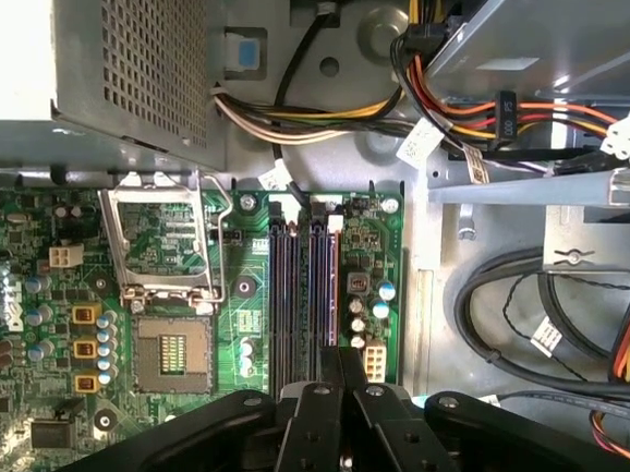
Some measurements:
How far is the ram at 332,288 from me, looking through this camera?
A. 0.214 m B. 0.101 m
A.
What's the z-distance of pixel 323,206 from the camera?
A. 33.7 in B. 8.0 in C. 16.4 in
B.
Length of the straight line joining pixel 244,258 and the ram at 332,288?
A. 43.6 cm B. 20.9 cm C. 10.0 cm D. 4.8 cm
D.
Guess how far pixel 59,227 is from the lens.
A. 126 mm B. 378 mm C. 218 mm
C.
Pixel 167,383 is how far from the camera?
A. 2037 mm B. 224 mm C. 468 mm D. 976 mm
B.
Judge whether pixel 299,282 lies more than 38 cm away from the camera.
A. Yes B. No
B.
